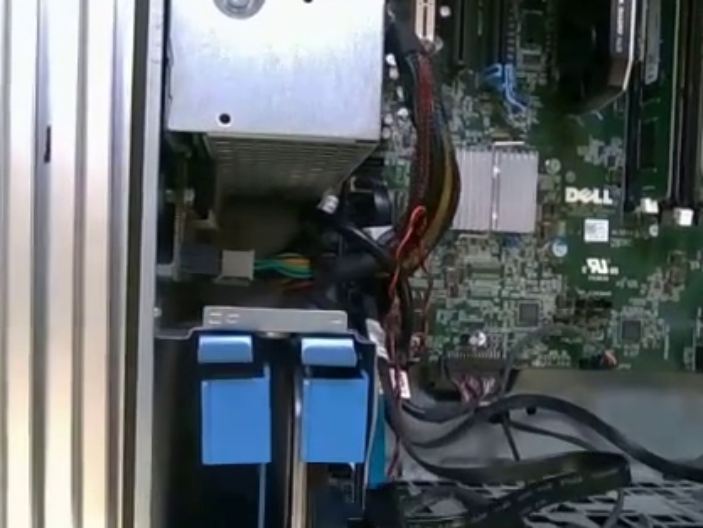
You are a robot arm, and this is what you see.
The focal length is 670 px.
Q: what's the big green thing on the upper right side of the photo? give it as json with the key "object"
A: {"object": "motherboard"}
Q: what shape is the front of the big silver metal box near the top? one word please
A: rectangular
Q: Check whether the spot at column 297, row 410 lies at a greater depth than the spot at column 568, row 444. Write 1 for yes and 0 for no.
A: 0
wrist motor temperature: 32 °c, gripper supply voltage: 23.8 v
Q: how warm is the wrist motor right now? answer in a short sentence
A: the wrist motor is at 32 °c.
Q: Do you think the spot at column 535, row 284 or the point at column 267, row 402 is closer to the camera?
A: The point at column 267, row 402 is nearer.
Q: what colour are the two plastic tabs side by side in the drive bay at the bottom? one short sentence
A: they're blue.
